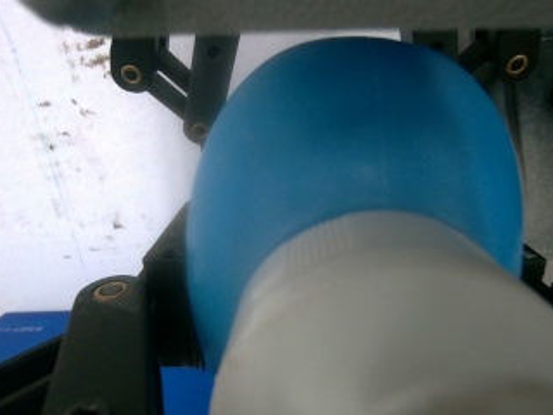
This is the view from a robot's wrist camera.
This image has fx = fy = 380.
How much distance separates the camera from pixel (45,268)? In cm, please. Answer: 32.9 cm.
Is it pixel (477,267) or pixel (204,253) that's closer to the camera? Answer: Pixel (477,267).
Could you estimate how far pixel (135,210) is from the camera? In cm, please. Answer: 30.2 cm.
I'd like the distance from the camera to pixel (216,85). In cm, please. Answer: 9.1 cm.
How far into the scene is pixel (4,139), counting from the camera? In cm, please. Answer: 29.2 cm.
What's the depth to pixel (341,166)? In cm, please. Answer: 8.0 cm.
